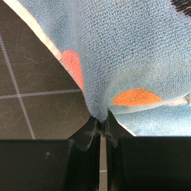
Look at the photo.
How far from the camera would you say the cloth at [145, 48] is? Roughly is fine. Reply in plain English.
I'd say 11 centimetres.
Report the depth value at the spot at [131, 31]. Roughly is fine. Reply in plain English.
I'd say 11 centimetres.
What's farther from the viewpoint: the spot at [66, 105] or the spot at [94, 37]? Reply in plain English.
The spot at [66, 105] is further.
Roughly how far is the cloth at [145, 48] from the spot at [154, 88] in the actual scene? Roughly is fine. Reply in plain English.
~4 centimetres
